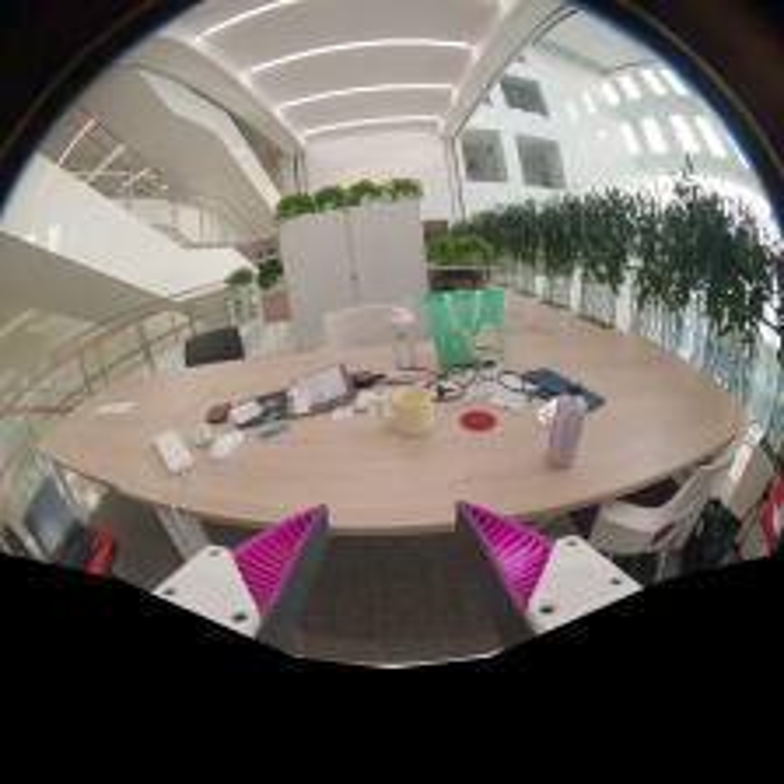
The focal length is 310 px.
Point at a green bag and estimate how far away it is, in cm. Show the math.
Pixel: (467, 327)
Opposite edges: (432, 327), (502, 327)
Size in the image = 502 - 432 = 70 px
Real size ≈ 24.0 cm
Depth = focal length · real size / size in the image = 310 · 24.0 / 70 = 106.3 cm
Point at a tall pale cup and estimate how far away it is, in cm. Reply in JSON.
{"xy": [565, 428], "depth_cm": 49.7}
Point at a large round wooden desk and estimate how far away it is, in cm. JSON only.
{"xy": [351, 481], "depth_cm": 58.3}
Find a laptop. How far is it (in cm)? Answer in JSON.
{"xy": [316, 390], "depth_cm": 95.4}
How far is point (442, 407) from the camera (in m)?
0.82
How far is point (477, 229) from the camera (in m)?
4.96
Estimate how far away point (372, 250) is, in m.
3.06
